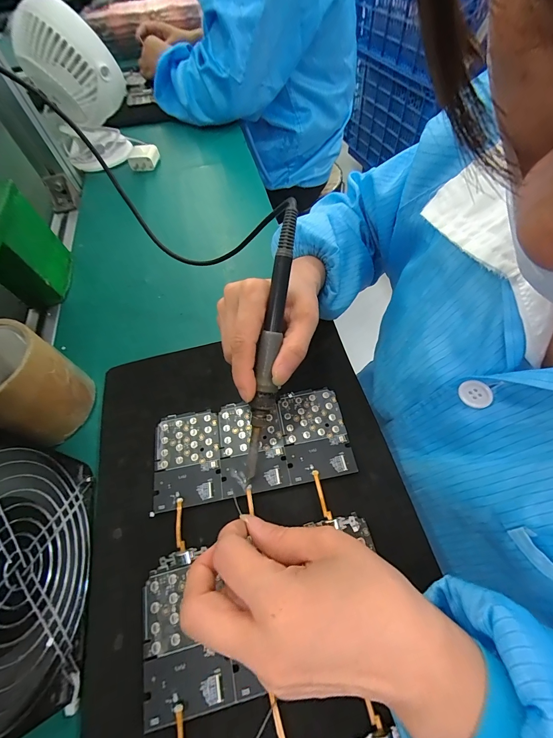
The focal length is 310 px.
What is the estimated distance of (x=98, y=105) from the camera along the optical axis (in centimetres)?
48.0

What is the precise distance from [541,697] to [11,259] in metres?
0.496

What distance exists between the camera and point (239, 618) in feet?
0.489

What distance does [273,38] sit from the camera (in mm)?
500

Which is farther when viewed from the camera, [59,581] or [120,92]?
[120,92]

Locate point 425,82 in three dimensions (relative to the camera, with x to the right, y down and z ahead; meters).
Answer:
(0.504, -0.966, 0.996)

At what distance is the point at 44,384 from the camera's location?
0.825 feet

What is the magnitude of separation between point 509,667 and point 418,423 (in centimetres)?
15.0

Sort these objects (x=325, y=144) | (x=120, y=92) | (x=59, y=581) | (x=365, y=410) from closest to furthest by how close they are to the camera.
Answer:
(x=59, y=581) < (x=365, y=410) < (x=120, y=92) < (x=325, y=144)

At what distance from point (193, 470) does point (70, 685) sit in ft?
0.462

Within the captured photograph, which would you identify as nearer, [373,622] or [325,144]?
[373,622]

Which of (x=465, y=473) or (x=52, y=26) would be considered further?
(x=52, y=26)

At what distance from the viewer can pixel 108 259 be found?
0.426 m

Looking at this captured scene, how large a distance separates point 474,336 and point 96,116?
0.657m

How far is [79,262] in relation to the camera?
0.425 meters

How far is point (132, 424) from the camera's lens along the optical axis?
295 millimetres

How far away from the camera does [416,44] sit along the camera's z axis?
95.5 centimetres

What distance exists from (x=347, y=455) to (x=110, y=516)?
19.9cm

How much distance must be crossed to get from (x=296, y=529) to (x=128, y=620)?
0.457 ft

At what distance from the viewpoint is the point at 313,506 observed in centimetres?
24.7

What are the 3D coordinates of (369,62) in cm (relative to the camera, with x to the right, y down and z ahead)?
(36.4, -119.4, 115.4)

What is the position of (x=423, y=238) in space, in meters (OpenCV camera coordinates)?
(0.124, -0.110, 0.254)

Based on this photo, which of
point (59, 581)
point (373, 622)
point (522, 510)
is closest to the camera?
point (373, 622)
